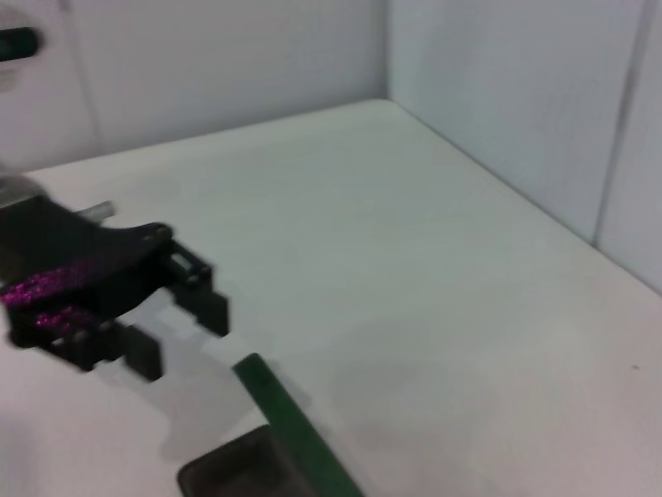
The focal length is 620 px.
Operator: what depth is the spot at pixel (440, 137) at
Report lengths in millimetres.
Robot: 731 mm
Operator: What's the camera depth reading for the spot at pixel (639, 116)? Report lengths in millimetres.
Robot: 458 mm
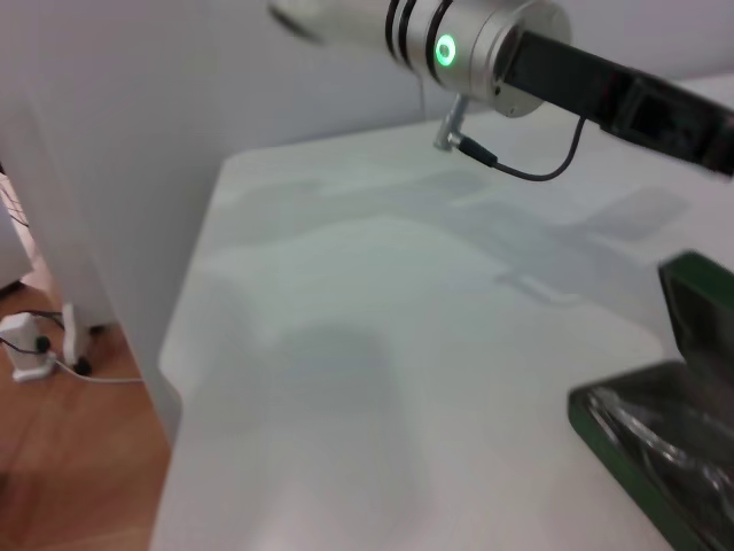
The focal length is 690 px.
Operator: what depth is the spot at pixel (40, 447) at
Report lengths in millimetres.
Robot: 1392 mm
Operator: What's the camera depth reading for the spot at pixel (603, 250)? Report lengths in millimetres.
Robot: 484 mm
